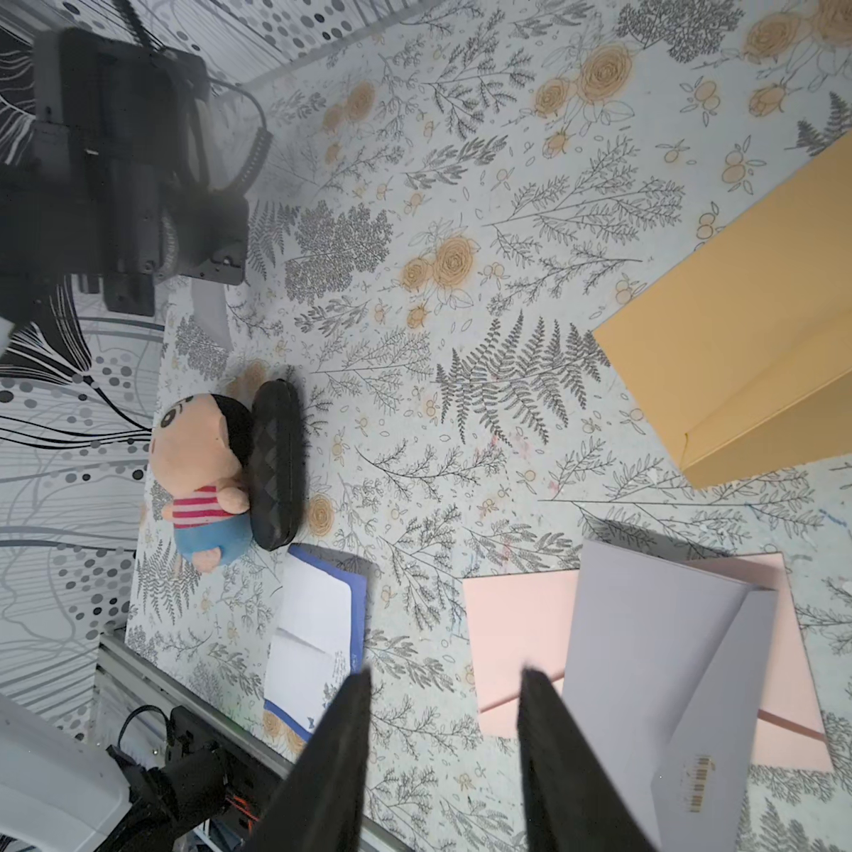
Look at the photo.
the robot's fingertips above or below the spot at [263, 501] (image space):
below
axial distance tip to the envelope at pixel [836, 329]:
21 cm
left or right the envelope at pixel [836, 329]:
right
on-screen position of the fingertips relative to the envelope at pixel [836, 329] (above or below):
below
